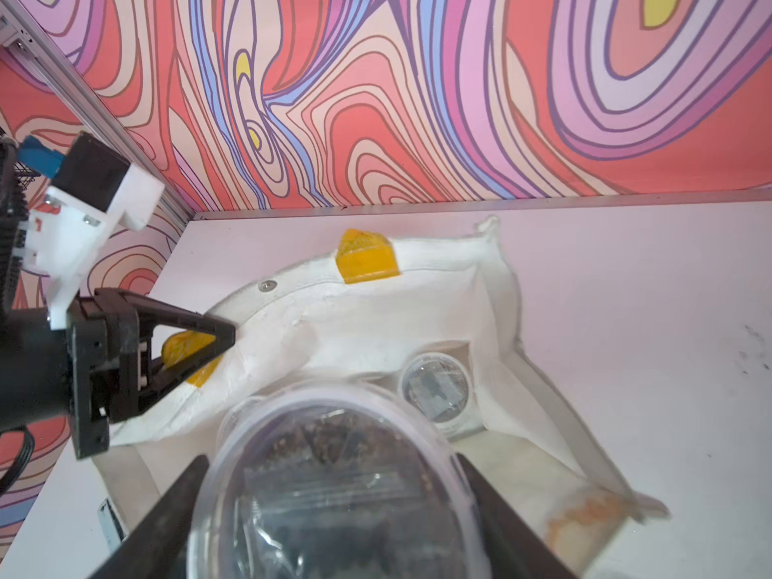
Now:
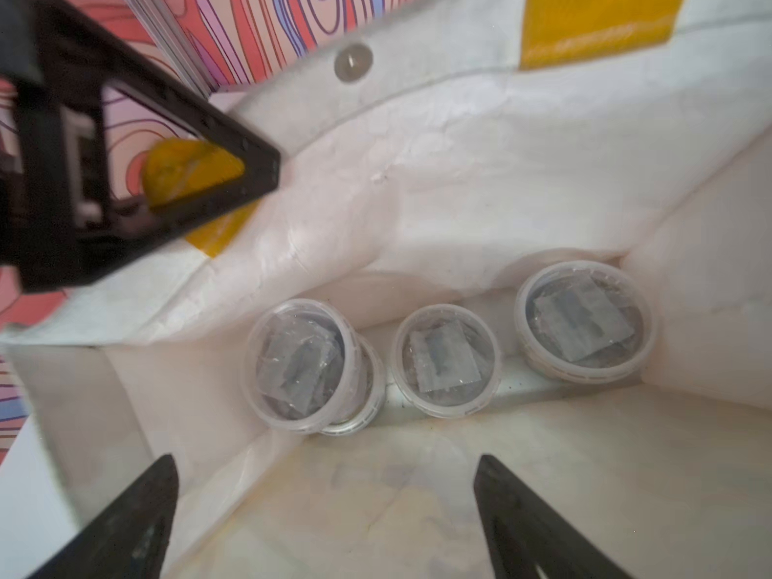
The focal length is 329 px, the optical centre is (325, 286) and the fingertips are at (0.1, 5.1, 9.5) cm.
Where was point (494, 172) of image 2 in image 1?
[362, 310]
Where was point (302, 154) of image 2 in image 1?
[248, 321]
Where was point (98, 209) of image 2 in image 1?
[145, 379]
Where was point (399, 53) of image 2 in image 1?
[289, 279]
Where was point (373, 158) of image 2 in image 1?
[290, 314]
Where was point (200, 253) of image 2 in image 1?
[192, 386]
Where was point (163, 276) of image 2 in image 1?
[172, 402]
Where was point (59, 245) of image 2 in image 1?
[130, 400]
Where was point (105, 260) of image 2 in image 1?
[148, 402]
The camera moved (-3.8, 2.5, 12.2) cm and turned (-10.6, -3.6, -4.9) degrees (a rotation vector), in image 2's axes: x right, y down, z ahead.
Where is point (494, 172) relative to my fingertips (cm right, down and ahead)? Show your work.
In image 1: (362, 310)
Lens distortion: small
Without the rotation = (362, 310) rotated by (10.6, 3.6, 4.9) degrees = (384, 253)
Parallax in x = 384 - 494 = -110 px
Pixels from centre = 384 - 325 = 59 px
Depth = (focal length · move right - pixels from centre · move ahead) / parallax = (329 · (-3.8) - 59 · 12.2) / (-110) = (-1250.2 - 719.8) / (-110) = -1970 / (-110) = 17.9 cm
Right of the camera ≈ 9.2 cm
Down from the camera ≈ -5.8 cm
From the fingertips = (right, down, depth) - fingertips = (9.2, -5.8, 17.9) - (0.1, 5.1, 9.5) = (9.1, -10.9, 8.4) cm
If I closed now, would that point be between the fingertips? no
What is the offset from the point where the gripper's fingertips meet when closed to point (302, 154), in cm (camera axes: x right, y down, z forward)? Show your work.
In image 1: (248, 321)
Lens distortion: small, but non-square pixels can throw off triangulation
Depth ≈ 14.7 cm
Right of the camera ≈ -1.0 cm
Down from the camera ≈ -5.5 cm
From the fingertips = (right, down, depth) - fingertips = (-1.0, -5.5, 14.7) - (0.1, 5.1, 9.5) = (-1.1, -10.6, 5.2) cm
If I closed now, would that point be between the fingertips? no
